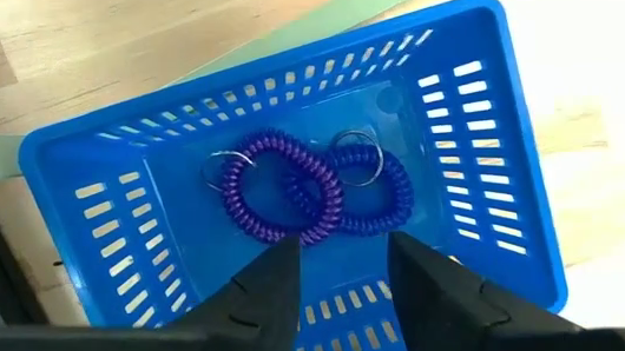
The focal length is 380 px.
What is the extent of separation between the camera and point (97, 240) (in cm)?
12.3

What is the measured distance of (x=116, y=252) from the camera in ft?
0.430

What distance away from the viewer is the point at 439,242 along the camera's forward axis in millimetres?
183

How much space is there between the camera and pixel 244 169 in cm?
16.5

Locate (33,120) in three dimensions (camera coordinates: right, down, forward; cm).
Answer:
(-11.7, -2.3, 15.9)

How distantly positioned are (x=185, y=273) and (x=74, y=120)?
0.090m

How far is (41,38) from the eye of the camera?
15.5 cm

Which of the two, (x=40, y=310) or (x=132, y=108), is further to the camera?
(x=40, y=310)

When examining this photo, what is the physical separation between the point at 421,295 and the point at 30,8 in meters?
0.180

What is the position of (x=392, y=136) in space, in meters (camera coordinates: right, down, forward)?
(0.036, -0.018, 0.174)

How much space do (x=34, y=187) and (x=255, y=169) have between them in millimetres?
83

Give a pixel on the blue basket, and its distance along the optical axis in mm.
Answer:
(485, 140), 138 mm

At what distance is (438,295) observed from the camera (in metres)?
0.074

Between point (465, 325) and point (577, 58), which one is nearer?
point (465, 325)

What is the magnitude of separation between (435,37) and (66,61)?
0.146 m

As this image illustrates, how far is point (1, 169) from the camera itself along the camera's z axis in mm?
109

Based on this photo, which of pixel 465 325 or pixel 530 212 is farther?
pixel 530 212

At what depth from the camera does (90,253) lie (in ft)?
0.384
